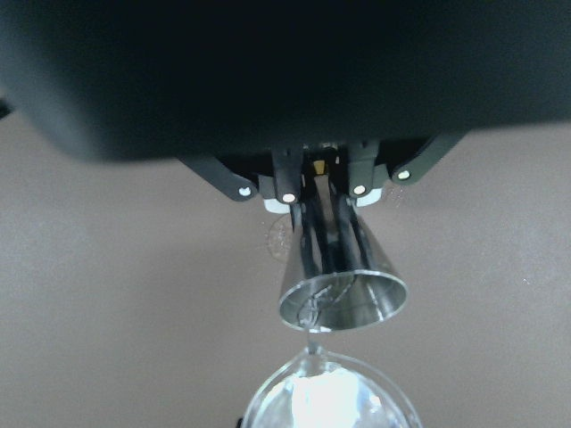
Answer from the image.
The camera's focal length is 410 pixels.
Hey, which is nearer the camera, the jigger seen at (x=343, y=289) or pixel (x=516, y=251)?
the jigger seen at (x=343, y=289)
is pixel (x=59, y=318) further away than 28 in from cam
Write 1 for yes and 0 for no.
0
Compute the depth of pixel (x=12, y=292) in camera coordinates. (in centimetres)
35 cm
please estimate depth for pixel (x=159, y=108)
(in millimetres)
67 mm
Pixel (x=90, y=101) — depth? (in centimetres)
7 cm
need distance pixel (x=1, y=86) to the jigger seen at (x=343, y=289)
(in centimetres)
15 cm
